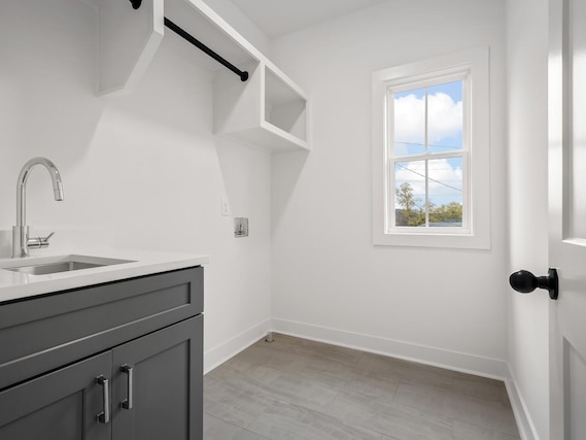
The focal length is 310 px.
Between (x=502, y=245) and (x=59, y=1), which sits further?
(x=502, y=245)

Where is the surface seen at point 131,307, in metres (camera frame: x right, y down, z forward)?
(-0.49, 0.26, 0.92)

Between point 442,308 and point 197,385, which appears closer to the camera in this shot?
point 197,385

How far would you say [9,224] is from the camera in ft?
3.79

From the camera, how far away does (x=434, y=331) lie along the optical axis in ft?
7.44

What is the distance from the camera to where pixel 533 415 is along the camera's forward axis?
55.2 inches

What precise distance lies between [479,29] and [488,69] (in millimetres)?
297

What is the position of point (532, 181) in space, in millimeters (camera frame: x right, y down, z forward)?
(1027, -163, 1377)

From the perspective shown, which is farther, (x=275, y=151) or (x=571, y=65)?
(x=275, y=151)

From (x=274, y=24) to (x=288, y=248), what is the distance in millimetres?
1941

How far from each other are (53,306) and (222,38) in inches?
62.9

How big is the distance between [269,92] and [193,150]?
2.92ft

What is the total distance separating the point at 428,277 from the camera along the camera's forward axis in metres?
2.29

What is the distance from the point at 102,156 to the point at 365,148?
181cm

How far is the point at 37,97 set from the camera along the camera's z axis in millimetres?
1257

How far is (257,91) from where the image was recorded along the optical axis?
201 cm

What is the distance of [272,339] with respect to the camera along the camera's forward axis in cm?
266

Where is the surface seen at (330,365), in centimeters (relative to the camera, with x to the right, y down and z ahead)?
(26, 103, 222)

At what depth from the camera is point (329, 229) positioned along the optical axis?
262 centimetres

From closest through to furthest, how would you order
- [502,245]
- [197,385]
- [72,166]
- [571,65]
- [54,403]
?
[571,65], [54,403], [197,385], [72,166], [502,245]

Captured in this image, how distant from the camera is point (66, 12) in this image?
135 centimetres

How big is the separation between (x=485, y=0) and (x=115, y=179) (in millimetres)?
2580

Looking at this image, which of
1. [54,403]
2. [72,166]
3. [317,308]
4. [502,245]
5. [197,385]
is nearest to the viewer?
[54,403]
